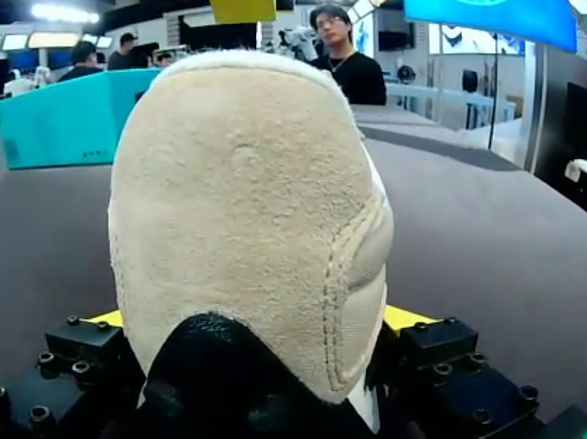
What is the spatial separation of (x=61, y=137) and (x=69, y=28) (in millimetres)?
7240

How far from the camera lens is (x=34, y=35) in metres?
3.438

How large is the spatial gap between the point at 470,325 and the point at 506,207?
19.3 cm

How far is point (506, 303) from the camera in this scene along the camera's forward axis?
0.147 meters

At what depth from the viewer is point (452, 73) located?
11.427 ft

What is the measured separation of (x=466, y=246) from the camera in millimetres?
204

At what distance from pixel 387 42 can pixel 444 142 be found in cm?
567.6

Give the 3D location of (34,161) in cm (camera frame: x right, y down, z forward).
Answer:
(-45.5, -9.2, 37.1)

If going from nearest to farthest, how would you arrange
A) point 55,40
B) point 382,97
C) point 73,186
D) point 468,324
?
point 468,324, point 73,186, point 382,97, point 55,40

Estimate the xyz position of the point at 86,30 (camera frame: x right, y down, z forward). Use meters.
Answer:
(-4.646, -4.246, 4.511)

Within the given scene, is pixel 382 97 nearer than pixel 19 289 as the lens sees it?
No

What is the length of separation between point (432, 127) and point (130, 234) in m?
0.725

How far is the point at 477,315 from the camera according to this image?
0.142 m

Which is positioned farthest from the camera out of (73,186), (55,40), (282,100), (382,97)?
(55,40)

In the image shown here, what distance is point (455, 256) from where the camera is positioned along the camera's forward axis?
19.4 centimetres

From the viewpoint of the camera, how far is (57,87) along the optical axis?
0.312m

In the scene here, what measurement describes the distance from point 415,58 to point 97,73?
5.512m

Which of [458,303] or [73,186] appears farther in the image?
[73,186]

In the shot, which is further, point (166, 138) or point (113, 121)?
point (113, 121)

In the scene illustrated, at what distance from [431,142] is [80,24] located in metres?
7.596

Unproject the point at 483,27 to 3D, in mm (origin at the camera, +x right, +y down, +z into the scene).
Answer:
(1011, -932, 1052)

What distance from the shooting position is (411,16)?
3.916 feet

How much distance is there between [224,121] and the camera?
0.054 meters
